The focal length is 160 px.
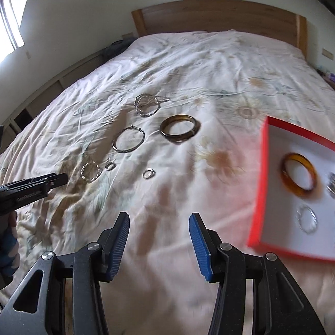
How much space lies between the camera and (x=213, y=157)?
241 mm

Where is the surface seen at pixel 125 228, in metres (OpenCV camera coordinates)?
(-0.028, 0.041, 0.099)

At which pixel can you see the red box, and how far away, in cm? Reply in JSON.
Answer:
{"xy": [264, 181], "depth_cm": 16.2}

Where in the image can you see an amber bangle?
[299,175]

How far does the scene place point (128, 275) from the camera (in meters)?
0.157

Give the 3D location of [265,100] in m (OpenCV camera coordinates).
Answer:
(0.248, -0.171, 0.318)

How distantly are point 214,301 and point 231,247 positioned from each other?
0.388 ft

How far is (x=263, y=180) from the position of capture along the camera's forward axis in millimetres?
165

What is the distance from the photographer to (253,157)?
0.232 m

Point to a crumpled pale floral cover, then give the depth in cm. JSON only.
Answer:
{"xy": [206, 64], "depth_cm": 51.9}

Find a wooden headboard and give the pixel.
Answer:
[219,18]

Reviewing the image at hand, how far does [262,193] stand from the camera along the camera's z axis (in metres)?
0.156

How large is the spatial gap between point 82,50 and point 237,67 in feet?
5.556

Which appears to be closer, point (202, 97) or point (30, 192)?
point (30, 192)

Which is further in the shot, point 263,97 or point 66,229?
point 263,97

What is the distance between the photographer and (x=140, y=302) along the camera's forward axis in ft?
0.444

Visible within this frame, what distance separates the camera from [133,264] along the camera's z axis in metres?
0.167

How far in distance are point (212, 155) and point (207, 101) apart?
15.3 centimetres

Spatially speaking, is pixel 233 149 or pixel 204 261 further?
pixel 233 149

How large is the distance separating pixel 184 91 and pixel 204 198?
12.11 inches

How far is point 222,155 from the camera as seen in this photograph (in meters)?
0.241
